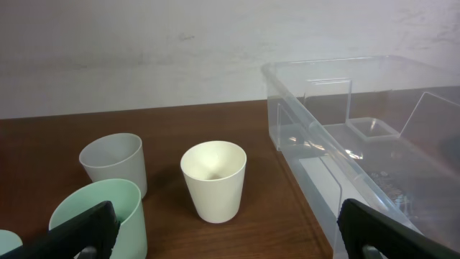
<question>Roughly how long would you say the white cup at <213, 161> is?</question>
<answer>I'd guess 4.0 inches.</answer>
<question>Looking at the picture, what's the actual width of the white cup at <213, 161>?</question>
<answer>Maybe 2.5 inches.</answer>
